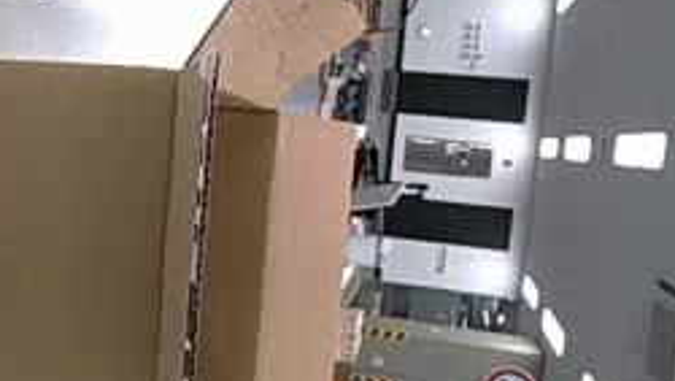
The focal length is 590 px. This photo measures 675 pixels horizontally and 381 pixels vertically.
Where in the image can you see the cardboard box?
(63, 231)

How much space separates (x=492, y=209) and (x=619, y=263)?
5.250 metres

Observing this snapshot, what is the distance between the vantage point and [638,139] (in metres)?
5.297

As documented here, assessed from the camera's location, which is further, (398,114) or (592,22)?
(398,114)

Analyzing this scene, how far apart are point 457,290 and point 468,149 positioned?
2.604 meters

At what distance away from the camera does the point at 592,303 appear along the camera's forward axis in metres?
6.210

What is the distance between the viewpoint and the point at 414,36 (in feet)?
35.807

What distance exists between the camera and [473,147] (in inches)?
422.76

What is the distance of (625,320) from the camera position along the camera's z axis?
5.091m

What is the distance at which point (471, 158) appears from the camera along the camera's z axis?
35.266 feet

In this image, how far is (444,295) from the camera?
35.709 feet

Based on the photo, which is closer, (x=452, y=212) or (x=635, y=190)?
(x=635, y=190)

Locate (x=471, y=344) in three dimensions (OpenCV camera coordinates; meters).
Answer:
(1.874, 2.164, 8.177)

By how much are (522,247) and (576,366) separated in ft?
14.007

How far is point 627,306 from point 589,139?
2.709m

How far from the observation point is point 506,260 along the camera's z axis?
10642mm

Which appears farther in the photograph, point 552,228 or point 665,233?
point 552,228

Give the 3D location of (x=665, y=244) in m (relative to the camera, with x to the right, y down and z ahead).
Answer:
(2.497, 0.413, 4.447)
